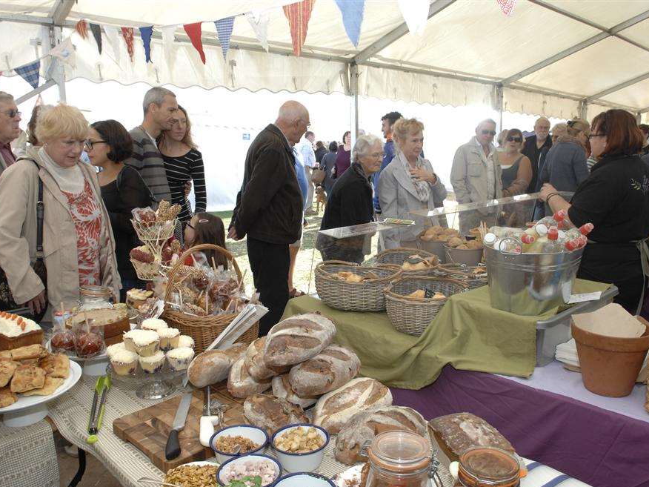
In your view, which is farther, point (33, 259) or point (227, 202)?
point (227, 202)

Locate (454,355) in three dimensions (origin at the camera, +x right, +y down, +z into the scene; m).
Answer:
(0.55, 0.47, 2.04)

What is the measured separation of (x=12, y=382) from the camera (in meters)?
1.42

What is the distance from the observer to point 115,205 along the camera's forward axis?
9.99 ft

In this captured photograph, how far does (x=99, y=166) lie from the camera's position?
3234 mm

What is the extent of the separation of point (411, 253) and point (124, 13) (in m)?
4.29

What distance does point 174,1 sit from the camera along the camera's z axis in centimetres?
497

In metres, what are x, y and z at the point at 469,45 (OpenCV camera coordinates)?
(2.30, -3.14, 7.67)

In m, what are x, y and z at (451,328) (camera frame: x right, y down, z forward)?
(0.55, 0.36, 2.09)

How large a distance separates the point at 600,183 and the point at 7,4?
5.17m

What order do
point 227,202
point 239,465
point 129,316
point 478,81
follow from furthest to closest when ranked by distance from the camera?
point 227,202, point 478,81, point 129,316, point 239,465

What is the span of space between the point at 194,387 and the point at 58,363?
438 millimetres

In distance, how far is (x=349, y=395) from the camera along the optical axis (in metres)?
1.41

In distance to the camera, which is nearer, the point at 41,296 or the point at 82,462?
the point at 82,462

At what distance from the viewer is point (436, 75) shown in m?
8.46

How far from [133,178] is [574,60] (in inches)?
367

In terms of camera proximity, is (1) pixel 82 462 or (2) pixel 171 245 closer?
(1) pixel 82 462

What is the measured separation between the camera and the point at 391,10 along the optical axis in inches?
236

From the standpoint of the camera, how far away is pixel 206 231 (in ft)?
10.8

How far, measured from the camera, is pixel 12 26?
4632 mm

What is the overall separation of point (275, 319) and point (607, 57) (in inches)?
367

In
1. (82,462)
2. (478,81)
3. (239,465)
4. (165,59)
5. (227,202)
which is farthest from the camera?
(227,202)

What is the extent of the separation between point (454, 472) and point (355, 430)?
28cm
